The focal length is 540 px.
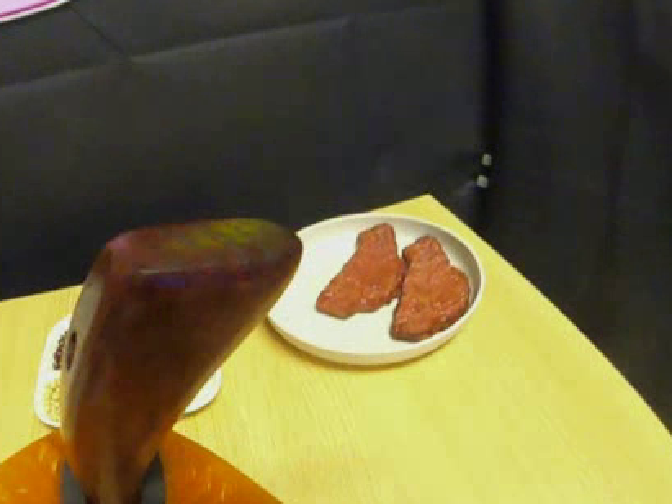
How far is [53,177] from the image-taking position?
520 mm

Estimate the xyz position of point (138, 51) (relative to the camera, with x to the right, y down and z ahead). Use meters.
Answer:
(-0.201, -0.246, 0.495)

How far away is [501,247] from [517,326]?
44.0 centimetres

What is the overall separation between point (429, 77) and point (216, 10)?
30.9cm

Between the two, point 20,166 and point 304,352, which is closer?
point 304,352

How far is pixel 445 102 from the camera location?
0.71 m

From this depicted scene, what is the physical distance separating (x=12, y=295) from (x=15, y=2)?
1.358ft

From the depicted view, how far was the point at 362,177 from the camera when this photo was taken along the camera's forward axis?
70.2cm

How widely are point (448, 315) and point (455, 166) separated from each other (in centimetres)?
41.5

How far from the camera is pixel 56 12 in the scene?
1.423 ft

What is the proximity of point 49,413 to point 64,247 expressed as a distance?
0.947 feet

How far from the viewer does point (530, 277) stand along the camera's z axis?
2.650ft

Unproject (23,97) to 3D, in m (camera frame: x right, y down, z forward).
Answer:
(-0.325, -0.190, 0.461)

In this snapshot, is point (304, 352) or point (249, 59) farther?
point (249, 59)

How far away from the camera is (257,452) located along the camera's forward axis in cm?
33.7

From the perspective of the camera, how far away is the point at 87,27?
457 mm

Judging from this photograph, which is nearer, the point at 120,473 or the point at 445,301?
the point at 120,473

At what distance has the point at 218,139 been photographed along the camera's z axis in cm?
58.6

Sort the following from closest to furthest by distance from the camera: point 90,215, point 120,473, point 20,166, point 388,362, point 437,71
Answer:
point 120,473
point 388,362
point 20,166
point 90,215
point 437,71

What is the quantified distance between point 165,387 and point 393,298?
0.39 meters

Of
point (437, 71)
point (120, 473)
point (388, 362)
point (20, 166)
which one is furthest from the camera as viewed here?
point (437, 71)

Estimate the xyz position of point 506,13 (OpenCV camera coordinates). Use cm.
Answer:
(27.6, -34.8, 64.9)

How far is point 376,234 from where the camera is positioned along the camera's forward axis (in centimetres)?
51.2
